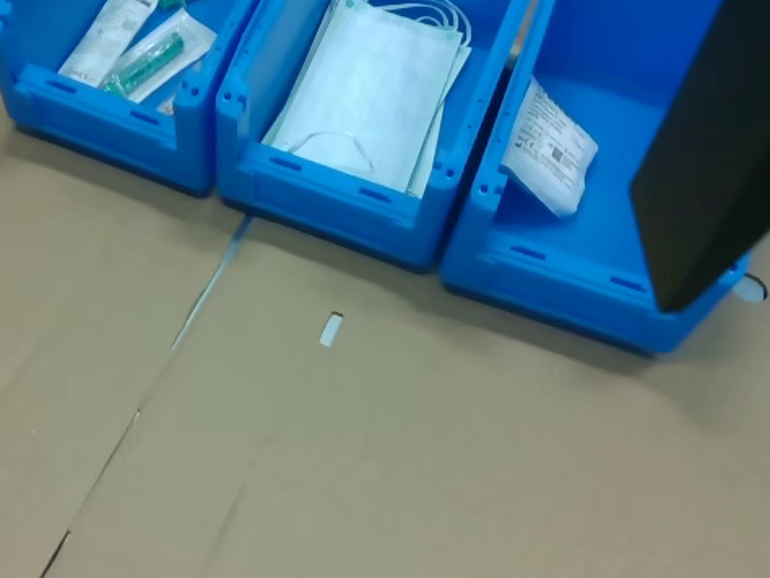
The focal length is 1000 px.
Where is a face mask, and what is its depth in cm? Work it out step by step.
Pixel: (359, 114)
Endpoints: (312, 48), (444, 98)
Size in pixels = sqrt((444 - 312)^2 + (98 - 48)^2) = 141 px
Physical size ≈ 10.1 cm
Depth = focal length * physical size / size in pixels = 1000 * 10.1 / 141 = 71.6 cm
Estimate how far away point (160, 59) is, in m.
0.72
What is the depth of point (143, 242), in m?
0.65
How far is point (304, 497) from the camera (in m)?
0.55
